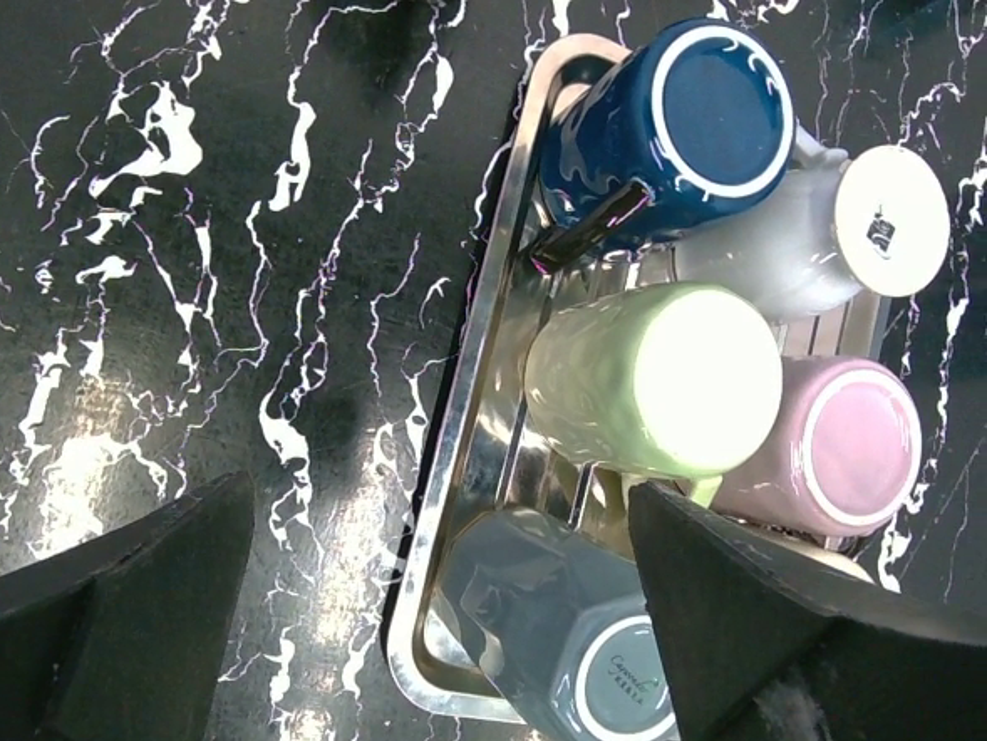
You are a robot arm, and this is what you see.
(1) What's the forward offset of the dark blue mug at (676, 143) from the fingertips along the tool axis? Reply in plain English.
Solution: The dark blue mug at (676, 143) lies ahead of the gripper tips, along the gripper axis, by 16.7 centimeters.
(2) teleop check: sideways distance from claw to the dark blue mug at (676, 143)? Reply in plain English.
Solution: Measured left/right from the fingertips, the dark blue mug at (676, 143) sits 9.0 centimeters right.
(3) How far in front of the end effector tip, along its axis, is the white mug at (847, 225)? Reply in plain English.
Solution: The approach-axis offset between the TCP and the white mug at (847, 225) is 15.8 centimeters.
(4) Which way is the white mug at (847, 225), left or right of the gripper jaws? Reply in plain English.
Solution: Relative to the end effector, the white mug at (847, 225) falls on the right.
